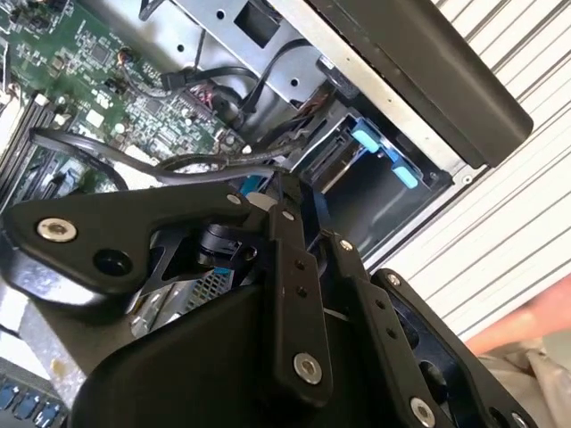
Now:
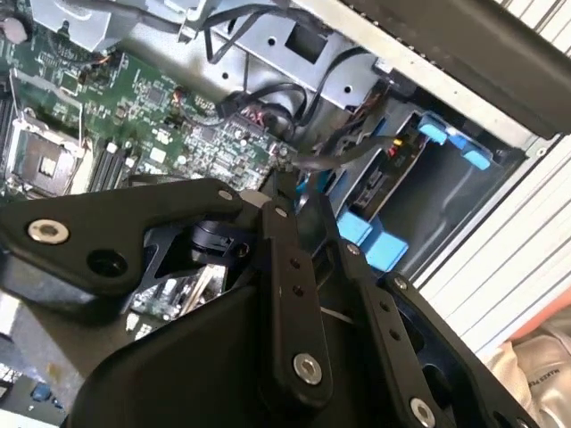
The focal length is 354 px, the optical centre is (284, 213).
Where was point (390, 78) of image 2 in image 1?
[332, 76]
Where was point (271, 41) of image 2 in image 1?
[220, 14]
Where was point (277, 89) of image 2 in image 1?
[231, 72]
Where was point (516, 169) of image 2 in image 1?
[441, 193]
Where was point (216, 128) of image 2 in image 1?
[162, 102]
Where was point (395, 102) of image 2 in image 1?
[339, 104]
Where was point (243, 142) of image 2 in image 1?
[188, 121]
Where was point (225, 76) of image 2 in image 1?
[180, 48]
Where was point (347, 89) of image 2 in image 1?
[294, 82]
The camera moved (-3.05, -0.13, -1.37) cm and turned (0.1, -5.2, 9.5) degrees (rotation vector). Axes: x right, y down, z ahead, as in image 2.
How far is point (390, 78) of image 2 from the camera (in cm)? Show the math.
Match in image 1: (332, 76)
Lens distortion: small
With the camera's turn undone = (332, 76) rotated by (-0.1, 5.2, -9.5) degrees = (341, 66)
Parallax in x = 341 − 390 = -49 px
Pixels from centre = 341 − 284 = 57 px
Depth = (focal length × move right − pixels from centre × move ahead) ÷ parallax = (354 × (-3.05) − 57 × (-1.37)) ÷ (-49) = (-1079.7 − (-78.09)) ÷ (-49) = -1001.61 ÷ (-49) = 20.4 cm
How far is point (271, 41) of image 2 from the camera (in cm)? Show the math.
Match in image 1: (220, 14)
Lens distortion: small
With the camera's turn undone = (220, 14) rotated by (-0.1, 5.2, -9.5) degrees = (221, 28)
Parallax in x = 221 − 271 = -50 px
Pixels from centre = 221 − 284 = -63 px
Depth = (focal length × move right − pixels from centre × move ahead) ÷ parallax = (354 × (-3.05) − (-63) × (-1.37)) ÷ (-50) = (-1079.7 − 86.31) ÷ (-50) = -1166.01 ÷ (-50) = 23.3 cm
